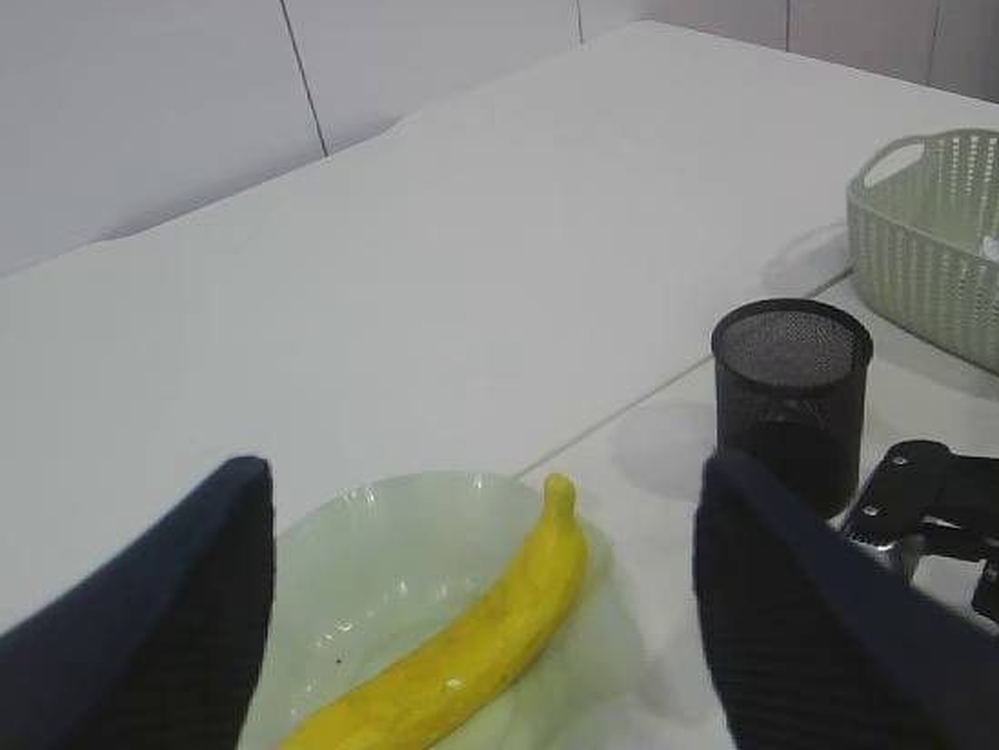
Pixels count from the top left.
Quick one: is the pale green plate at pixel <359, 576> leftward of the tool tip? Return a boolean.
true
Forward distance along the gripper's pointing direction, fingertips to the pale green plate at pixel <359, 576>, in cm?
31.4
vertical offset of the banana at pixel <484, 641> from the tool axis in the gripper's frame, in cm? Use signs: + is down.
25.7
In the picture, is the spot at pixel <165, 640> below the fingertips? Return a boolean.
true
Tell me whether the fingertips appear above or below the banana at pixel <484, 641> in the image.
above
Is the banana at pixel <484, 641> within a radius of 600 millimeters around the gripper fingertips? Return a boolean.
true
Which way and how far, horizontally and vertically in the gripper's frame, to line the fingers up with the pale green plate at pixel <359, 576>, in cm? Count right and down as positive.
[-6.6, 26.6]
